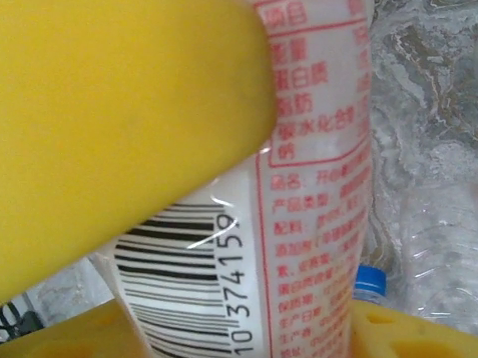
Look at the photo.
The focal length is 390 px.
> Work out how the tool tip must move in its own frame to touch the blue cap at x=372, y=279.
The fingertips will meet the blue cap at x=372, y=279 after a gripper-frame move of 9.4cm right, 11.8cm down and 15.2cm forward.
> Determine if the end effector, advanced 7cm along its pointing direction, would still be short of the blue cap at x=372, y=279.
yes
